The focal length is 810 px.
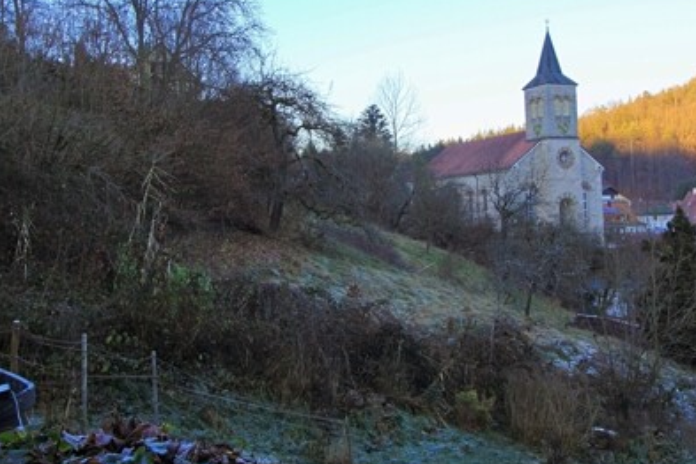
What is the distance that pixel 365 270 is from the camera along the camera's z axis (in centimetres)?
2006

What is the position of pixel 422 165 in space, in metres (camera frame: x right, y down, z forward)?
(3.85, -3.44, 41.46)

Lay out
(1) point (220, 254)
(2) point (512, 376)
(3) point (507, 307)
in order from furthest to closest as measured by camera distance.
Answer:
(3) point (507, 307), (1) point (220, 254), (2) point (512, 376)

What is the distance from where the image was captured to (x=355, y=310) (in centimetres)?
1109

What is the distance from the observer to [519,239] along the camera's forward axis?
105ft

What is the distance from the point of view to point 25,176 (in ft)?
35.2

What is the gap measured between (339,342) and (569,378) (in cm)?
353

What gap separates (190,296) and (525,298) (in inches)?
603

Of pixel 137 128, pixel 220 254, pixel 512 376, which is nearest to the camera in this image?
pixel 512 376

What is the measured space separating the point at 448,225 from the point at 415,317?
69.9 ft

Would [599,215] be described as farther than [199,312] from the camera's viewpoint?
Yes

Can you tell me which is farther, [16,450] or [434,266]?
[434,266]

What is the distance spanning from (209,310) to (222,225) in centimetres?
855

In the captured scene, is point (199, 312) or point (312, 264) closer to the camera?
point (199, 312)

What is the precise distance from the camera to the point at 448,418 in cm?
986

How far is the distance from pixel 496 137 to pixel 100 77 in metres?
55.8

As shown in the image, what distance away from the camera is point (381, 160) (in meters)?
35.2

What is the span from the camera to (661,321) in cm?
1390

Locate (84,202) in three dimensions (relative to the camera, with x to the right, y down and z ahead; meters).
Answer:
(-3.58, -0.40, 11.14)

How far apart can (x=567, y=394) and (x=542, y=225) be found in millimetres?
26667

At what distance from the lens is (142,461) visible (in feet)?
8.62

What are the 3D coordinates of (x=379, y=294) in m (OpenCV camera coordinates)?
(0.68, 1.32, 17.17)

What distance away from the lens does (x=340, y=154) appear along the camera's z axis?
22.8 m
